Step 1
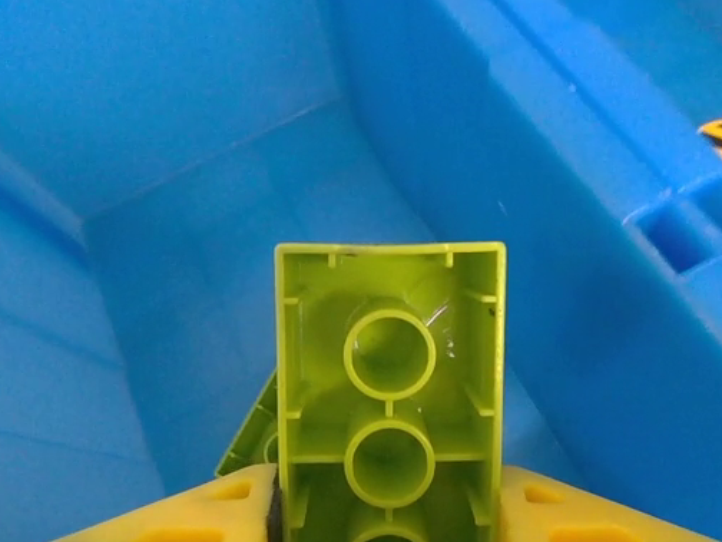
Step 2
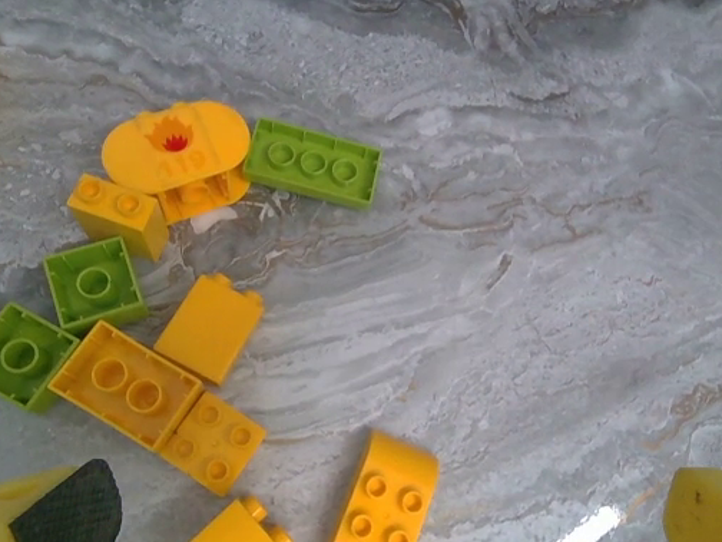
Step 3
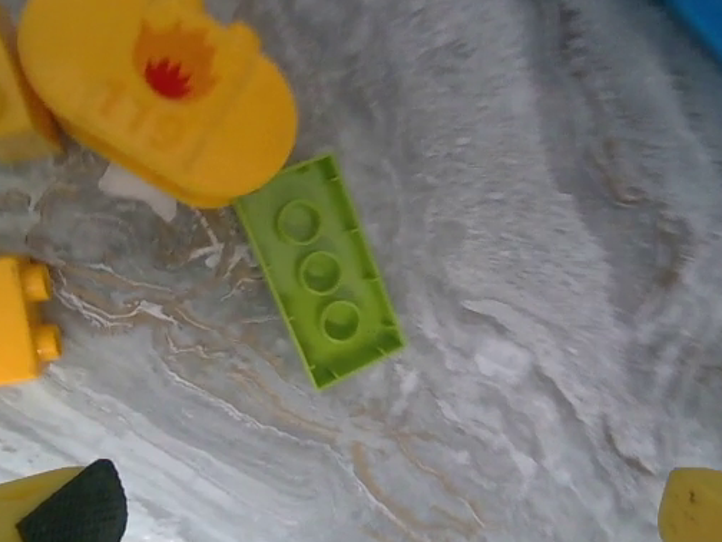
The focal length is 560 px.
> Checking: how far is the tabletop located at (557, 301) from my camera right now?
0.209 metres
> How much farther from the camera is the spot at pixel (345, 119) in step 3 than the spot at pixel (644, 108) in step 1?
0.082 metres
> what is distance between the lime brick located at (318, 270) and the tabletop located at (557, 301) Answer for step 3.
0.096 metres
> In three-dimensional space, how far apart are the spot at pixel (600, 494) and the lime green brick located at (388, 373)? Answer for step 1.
0.110 metres
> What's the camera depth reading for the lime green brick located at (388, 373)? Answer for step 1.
0.085 metres
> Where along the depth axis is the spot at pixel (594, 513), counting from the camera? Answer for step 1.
0.070 metres
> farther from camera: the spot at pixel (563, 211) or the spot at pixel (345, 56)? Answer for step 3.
the spot at pixel (563, 211)
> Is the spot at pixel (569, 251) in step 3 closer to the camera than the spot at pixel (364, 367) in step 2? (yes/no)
yes
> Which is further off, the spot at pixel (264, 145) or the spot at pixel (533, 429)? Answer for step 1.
the spot at pixel (264, 145)
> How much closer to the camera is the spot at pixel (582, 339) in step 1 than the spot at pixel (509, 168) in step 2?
0.191 metres
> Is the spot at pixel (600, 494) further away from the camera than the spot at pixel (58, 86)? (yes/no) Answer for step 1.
no
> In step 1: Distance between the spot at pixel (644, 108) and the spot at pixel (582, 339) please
0.051 metres
